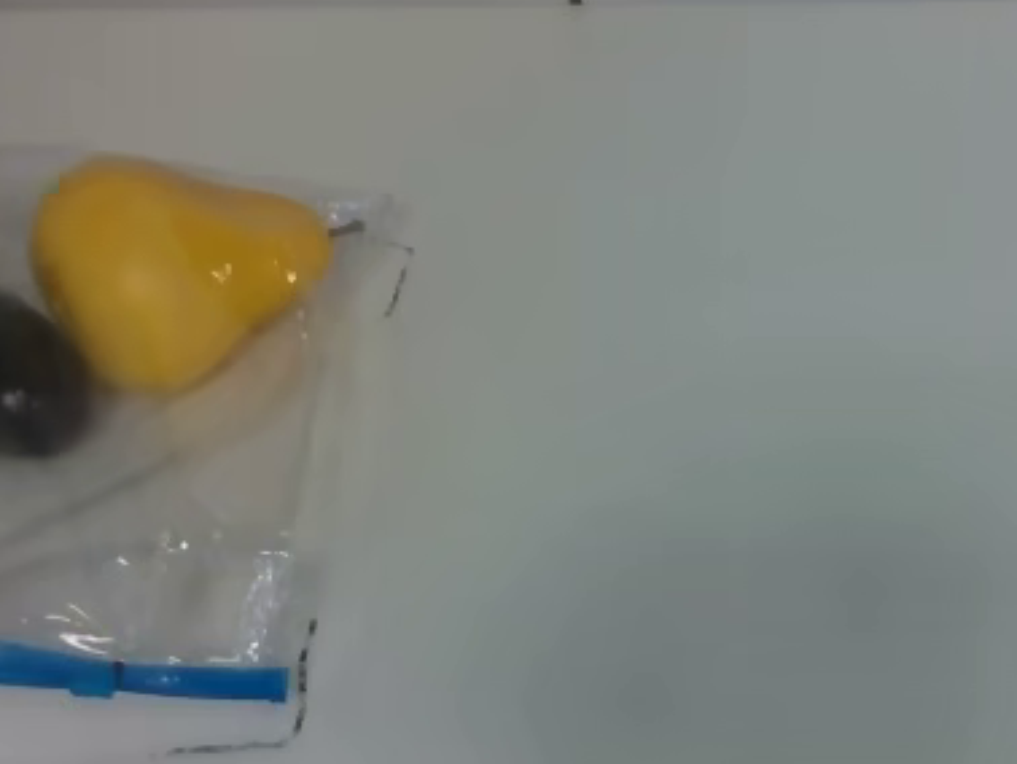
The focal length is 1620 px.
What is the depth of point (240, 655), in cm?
46.1
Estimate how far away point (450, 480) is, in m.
0.50
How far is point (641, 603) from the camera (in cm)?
46.1
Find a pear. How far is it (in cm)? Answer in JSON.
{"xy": [160, 264], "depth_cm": 46.4}
